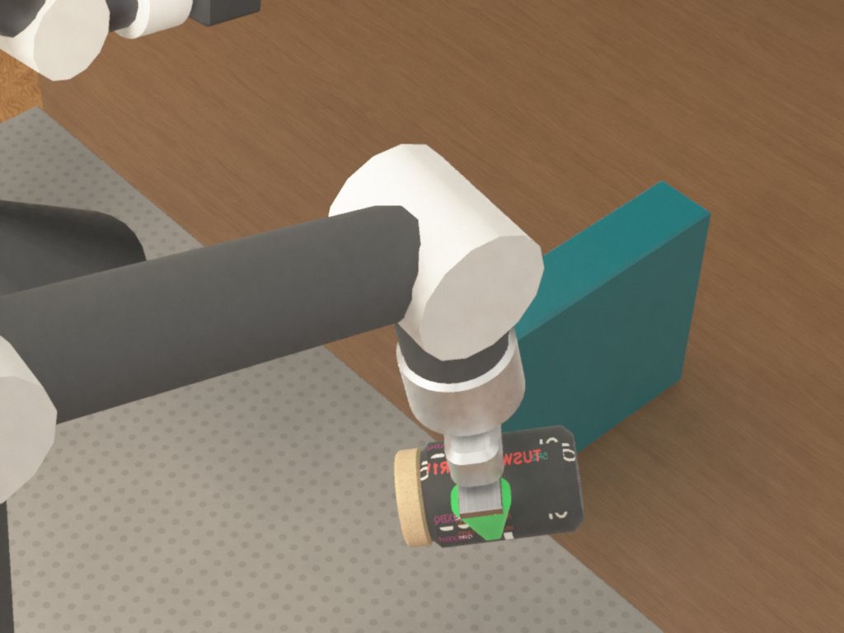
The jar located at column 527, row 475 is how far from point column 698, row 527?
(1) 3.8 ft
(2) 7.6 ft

1

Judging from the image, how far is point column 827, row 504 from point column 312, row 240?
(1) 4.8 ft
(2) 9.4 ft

1

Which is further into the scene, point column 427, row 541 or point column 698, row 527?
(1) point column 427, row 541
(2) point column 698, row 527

2

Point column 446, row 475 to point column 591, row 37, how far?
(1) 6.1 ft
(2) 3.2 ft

1

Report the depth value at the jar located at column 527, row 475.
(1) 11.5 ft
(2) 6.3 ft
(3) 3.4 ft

3

